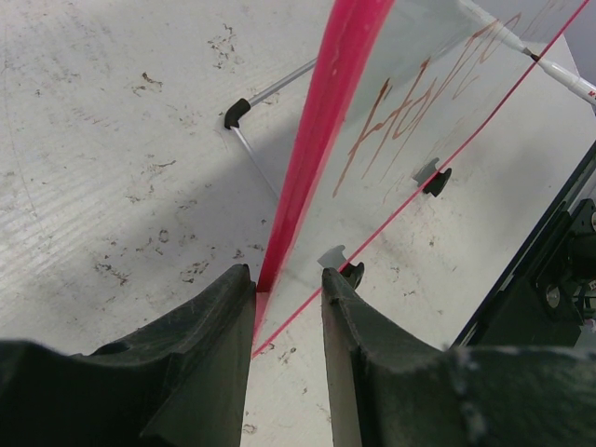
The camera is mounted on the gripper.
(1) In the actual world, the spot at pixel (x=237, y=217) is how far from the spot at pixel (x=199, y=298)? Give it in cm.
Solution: Looks like 19.7cm.
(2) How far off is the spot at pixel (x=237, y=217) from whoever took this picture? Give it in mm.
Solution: That's 303mm.
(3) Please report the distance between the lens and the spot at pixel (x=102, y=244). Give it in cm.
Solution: 25.5cm from the camera.
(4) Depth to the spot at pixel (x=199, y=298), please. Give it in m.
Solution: It's about 0.108m away.
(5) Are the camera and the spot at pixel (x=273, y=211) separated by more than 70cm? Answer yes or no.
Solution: No.
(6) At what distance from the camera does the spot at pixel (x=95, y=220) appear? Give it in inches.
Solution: Depth: 10.0in.
